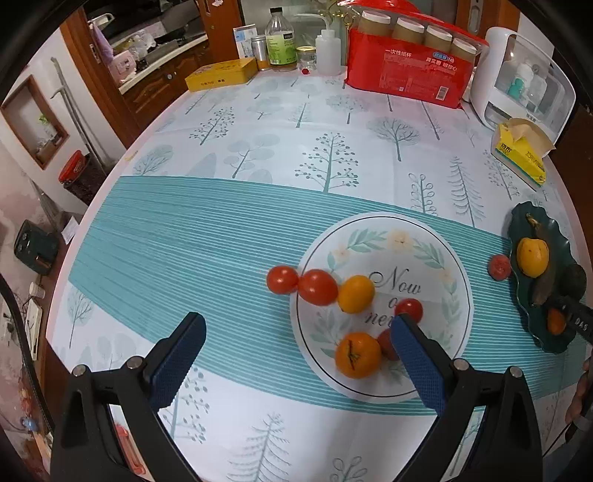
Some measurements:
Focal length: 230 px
### Depth-wise, the yellow tomato near (357,293) or the orange near (359,350): which comes first?
the orange

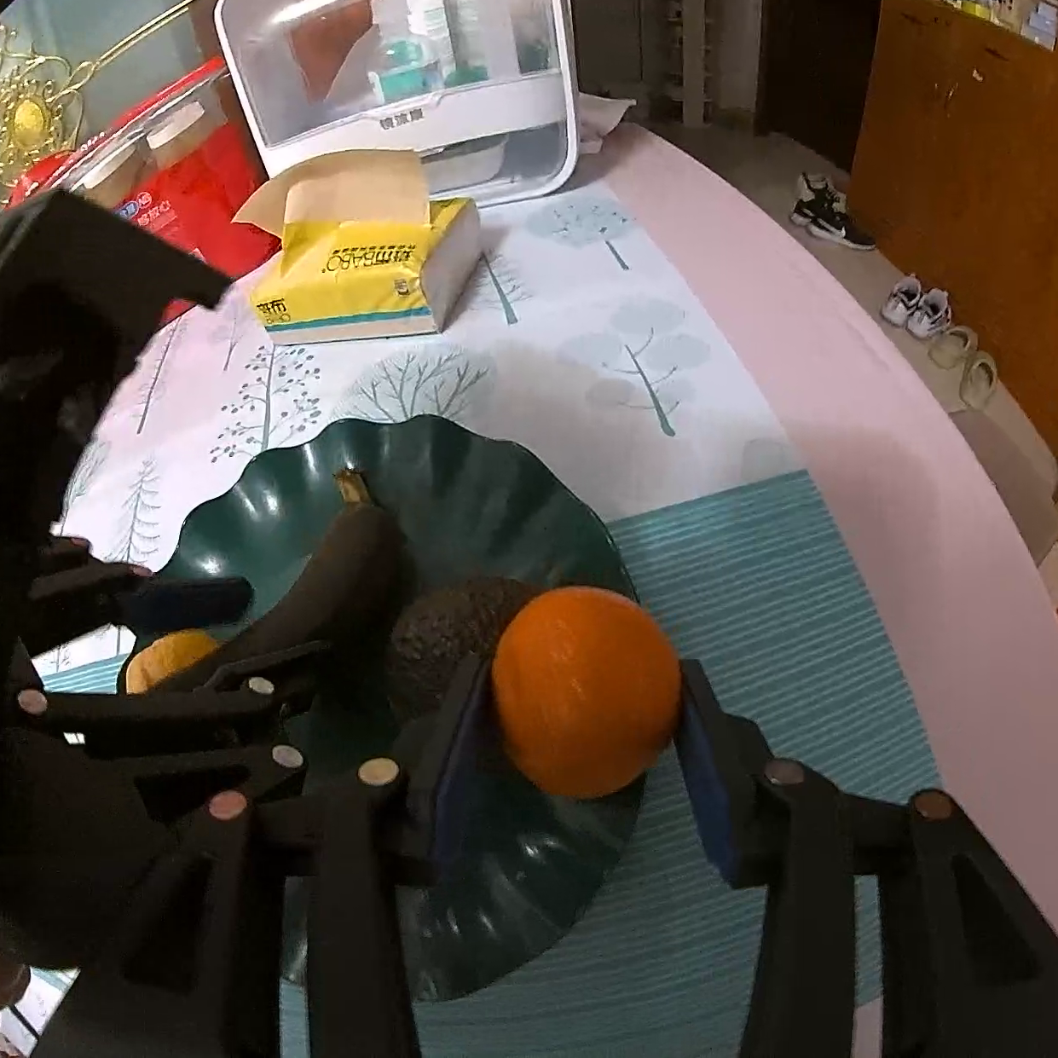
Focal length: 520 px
### Depth-wise, the small orange fruit near (584,667) or the dark green wavy plate near (475,505): which comes first?
the small orange fruit

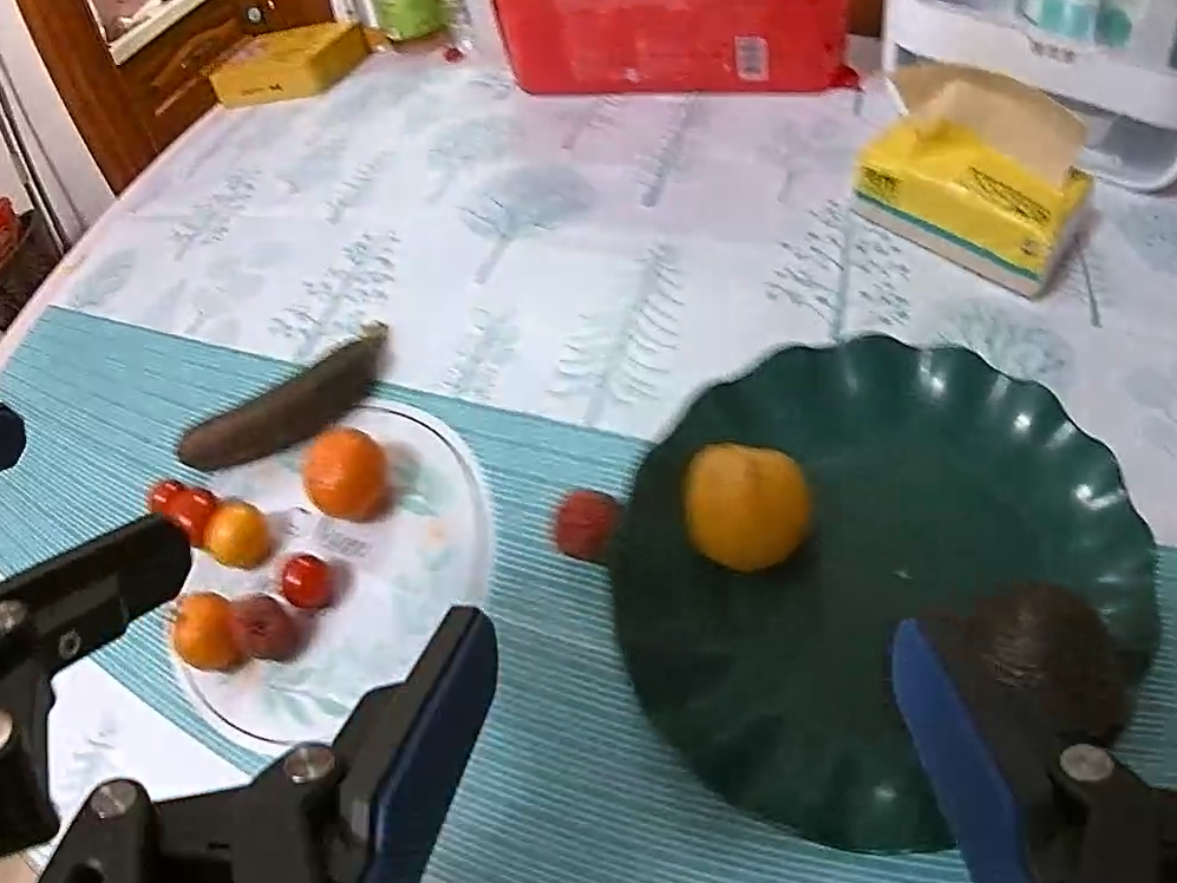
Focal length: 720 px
### Depth-wise, the orange fruit near (747,497) or the green scalloped bowl near (950,475): which comes first?
the orange fruit

